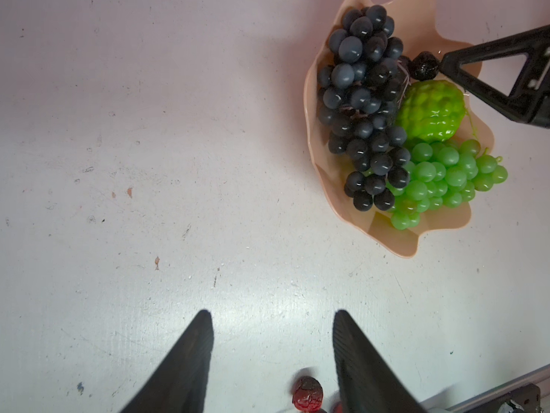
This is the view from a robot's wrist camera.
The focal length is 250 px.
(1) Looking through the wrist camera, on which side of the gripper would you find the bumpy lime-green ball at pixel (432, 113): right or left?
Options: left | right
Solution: right
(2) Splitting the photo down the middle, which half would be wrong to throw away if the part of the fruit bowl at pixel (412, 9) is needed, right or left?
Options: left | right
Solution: right
